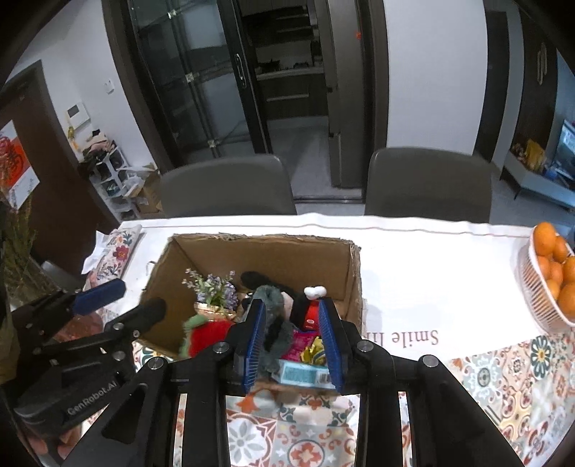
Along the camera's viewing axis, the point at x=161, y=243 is 498 millimeters out.
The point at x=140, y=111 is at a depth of 1029 millimeters.
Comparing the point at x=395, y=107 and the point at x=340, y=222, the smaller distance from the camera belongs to the point at x=340, y=222.
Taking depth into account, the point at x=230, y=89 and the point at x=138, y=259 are 1121 millimeters apart.
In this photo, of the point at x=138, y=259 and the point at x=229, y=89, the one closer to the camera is the point at x=138, y=259.
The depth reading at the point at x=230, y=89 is 1034 millimeters.
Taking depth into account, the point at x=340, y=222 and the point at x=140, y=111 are 1528 millimeters apart.
